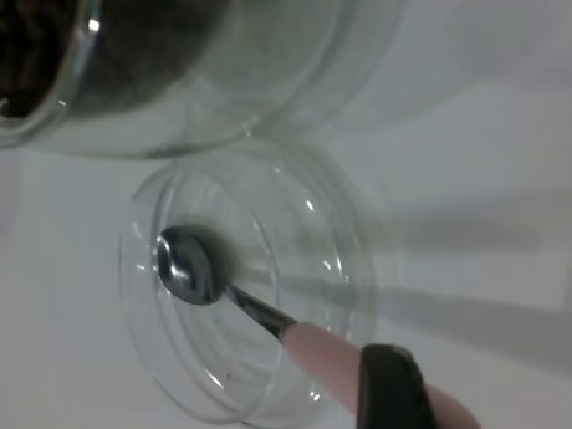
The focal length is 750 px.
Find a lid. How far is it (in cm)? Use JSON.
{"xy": [280, 207], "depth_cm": 21.5}
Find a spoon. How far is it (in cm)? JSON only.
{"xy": [192, 266], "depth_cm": 23.7}
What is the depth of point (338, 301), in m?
0.204
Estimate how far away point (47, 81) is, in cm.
16.5
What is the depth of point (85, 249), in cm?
30.1
